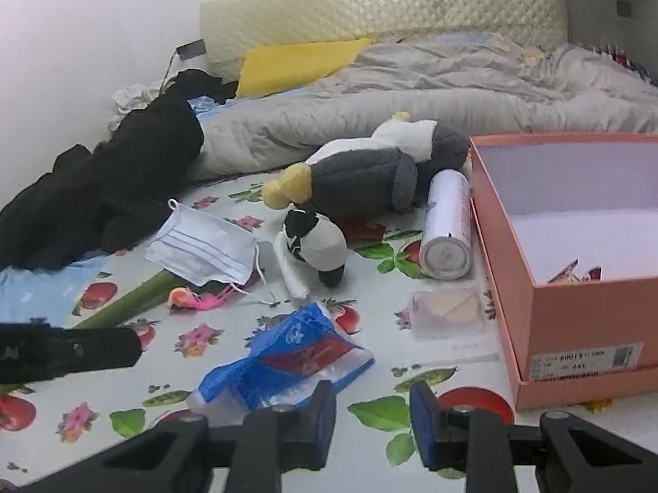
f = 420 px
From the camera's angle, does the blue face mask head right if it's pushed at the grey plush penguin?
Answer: yes
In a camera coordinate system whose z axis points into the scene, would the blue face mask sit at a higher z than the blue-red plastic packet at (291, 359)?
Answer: yes
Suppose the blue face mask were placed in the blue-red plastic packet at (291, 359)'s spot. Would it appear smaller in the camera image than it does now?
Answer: no
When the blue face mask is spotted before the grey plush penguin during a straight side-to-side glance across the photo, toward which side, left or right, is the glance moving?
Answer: right
